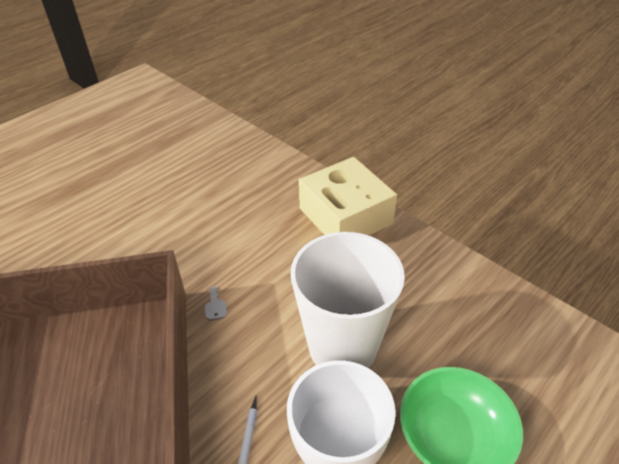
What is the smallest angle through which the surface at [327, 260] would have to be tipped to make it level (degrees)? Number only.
83

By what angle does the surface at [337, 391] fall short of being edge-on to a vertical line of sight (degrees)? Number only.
11

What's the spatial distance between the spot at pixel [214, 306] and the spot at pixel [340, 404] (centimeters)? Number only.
15.8

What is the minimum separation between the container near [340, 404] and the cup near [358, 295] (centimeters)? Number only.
0.7

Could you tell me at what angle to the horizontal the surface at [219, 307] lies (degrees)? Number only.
1

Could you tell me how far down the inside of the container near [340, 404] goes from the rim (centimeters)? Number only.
4.6

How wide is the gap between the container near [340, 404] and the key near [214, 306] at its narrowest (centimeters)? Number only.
12.1

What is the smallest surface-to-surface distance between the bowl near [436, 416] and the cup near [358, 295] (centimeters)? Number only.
4.0

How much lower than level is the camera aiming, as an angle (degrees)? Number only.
45

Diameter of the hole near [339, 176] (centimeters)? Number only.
2.5

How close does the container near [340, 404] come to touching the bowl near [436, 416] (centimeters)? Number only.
0.8

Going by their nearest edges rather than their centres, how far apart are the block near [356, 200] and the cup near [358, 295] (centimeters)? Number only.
8.6

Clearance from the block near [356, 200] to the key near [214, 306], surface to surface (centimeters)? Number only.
13.5

